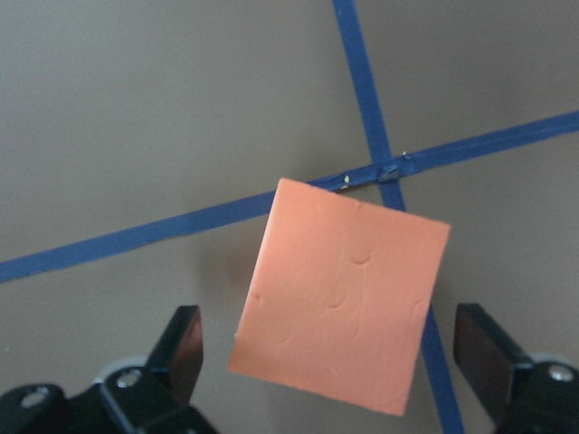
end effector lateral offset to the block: Right 3 millimetres
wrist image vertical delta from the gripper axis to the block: Up 15 millimetres
